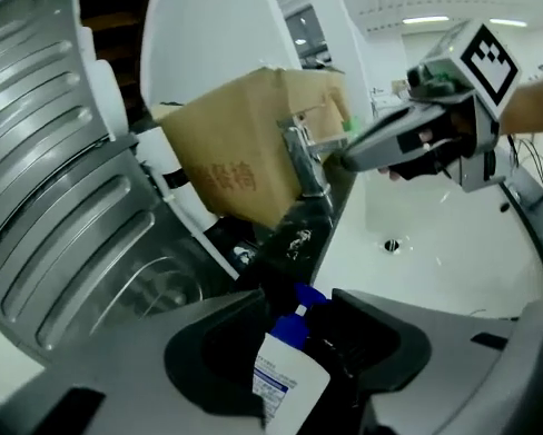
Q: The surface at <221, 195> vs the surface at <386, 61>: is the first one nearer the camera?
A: Yes.
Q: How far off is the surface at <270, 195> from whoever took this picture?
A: Approx. 18.2 inches.
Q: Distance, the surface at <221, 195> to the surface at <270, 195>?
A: Approx. 8.4 inches.
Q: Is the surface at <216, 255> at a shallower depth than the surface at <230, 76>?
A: Yes.
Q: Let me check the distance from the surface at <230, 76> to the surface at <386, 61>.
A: Approx. 182.5 inches.
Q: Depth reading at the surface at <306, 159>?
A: Approx. 11.8 inches.
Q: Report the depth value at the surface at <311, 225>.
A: Approx. 11.2 inches.
